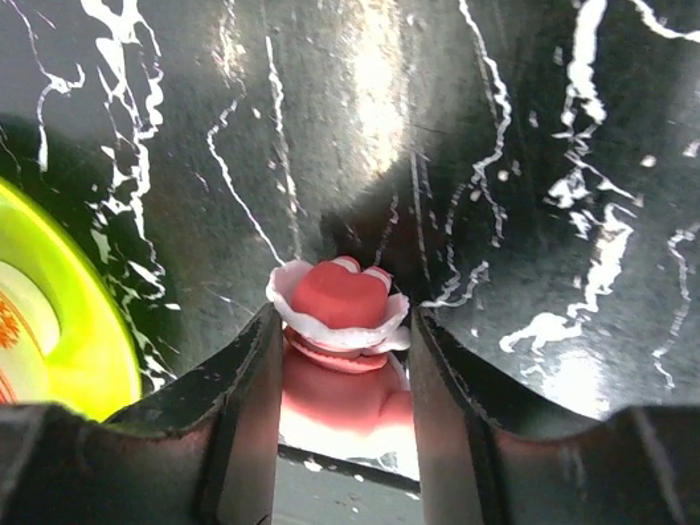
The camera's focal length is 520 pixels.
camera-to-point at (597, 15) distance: 10.3 cm
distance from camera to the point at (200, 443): 6.3 cm
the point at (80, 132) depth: 17.3 cm
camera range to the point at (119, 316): 18.9 cm
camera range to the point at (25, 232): 20.5 cm
